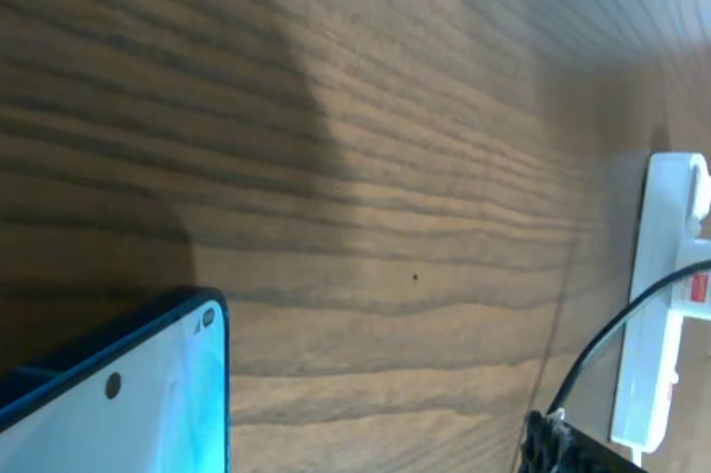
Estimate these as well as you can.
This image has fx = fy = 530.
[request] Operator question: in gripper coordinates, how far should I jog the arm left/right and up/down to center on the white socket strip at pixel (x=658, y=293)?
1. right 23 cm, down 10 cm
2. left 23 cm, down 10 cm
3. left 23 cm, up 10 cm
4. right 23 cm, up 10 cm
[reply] 1.
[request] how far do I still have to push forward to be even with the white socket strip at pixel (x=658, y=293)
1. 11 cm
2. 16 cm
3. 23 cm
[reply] 3.
